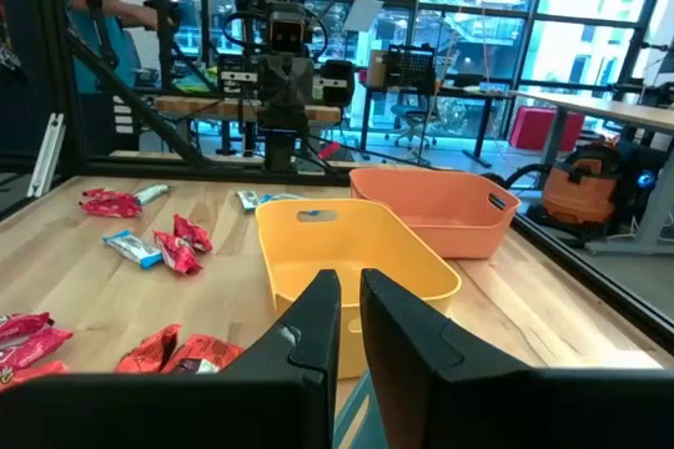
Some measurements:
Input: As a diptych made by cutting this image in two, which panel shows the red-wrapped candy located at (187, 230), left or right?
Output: Left.
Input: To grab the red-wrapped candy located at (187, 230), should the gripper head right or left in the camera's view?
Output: Left.
